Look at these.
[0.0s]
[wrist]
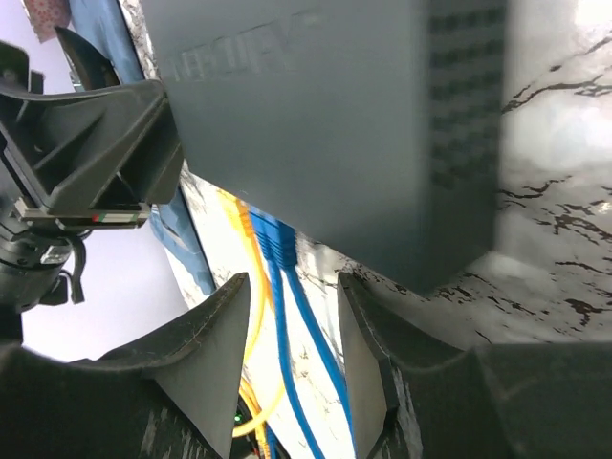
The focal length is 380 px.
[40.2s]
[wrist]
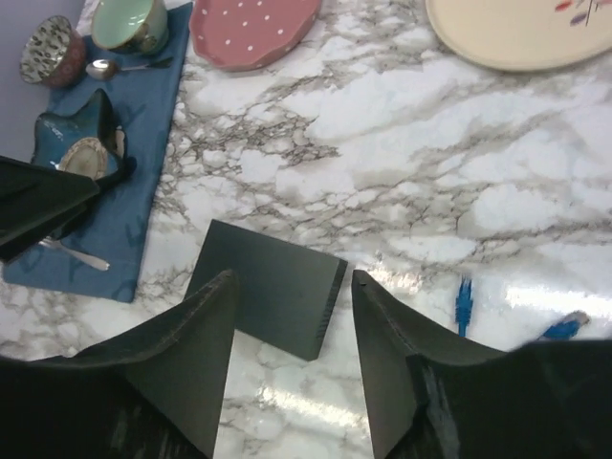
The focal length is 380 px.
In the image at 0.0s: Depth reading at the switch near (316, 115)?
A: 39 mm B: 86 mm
B
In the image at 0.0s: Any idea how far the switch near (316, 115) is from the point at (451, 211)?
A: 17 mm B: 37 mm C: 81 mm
B
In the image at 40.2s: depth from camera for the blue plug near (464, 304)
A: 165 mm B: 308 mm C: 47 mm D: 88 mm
B
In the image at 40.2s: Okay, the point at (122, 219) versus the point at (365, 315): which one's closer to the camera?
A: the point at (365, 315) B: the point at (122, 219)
A
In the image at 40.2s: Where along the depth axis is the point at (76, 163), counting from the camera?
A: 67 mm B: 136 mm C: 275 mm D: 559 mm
D
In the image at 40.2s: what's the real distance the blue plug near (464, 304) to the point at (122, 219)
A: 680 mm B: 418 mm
B
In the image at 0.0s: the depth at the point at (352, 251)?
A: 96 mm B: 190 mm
A
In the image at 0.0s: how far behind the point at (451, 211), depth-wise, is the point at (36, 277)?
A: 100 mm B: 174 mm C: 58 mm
B
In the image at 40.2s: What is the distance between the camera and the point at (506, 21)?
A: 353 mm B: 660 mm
A
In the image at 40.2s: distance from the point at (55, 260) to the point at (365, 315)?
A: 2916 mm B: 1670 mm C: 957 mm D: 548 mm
D
